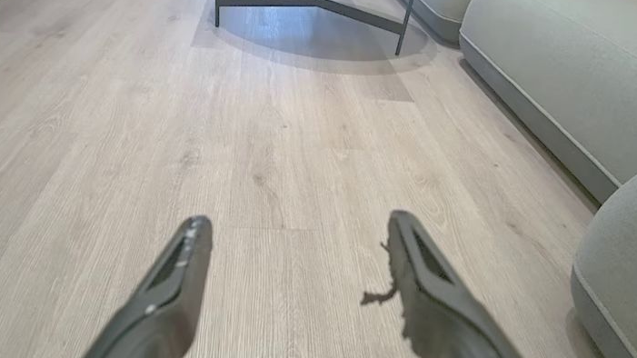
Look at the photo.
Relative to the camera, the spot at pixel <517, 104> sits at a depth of 131.9 centimeters.
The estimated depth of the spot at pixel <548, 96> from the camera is 118.5 centimeters.
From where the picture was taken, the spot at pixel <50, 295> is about 66.8 centimeters away.
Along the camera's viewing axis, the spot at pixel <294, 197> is 93.4 centimeters out.
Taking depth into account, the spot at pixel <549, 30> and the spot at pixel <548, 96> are 19.3 centimeters apart.
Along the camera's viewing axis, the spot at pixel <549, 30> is 121.2 centimeters out.
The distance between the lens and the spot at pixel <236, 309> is 69.7 centimeters.
